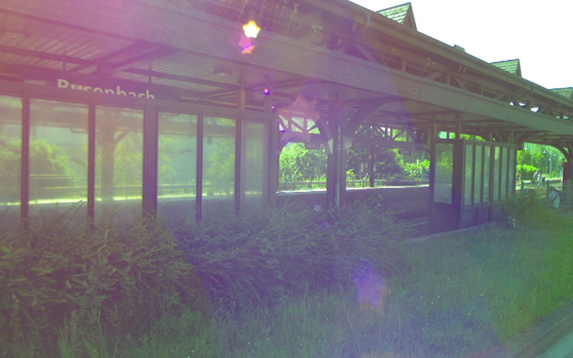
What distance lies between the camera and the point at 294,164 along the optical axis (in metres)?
33.9

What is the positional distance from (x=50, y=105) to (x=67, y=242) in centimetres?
715

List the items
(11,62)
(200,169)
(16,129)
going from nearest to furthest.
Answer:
1. (16,129)
2. (200,169)
3. (11,62)

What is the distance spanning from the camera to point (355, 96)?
8.59 meters

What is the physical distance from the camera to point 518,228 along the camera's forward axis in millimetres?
10158

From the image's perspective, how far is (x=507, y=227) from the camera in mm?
10069

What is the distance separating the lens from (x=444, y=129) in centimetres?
1535

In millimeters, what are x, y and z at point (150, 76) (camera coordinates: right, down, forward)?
(-2016, -1469, 6377)

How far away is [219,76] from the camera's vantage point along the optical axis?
667cm

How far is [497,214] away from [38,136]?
1152 cm

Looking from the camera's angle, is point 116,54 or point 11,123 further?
point 116,54

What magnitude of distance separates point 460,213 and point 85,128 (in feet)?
29.2

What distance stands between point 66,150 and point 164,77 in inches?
110

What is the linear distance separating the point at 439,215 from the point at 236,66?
732 cm

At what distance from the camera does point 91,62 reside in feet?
18.9

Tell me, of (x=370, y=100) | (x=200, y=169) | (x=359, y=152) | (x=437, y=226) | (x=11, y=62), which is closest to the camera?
(x=200, y=169)

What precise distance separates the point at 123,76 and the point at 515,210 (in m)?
9.39

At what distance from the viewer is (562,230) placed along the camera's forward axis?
938 cm

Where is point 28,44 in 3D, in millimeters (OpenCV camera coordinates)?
(-2978, -1494, 4998)

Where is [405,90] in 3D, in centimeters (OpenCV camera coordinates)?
(214, -153, 756)

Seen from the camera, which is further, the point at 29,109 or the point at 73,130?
the point at 73,130

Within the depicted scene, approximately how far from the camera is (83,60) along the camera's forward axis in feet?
19.5
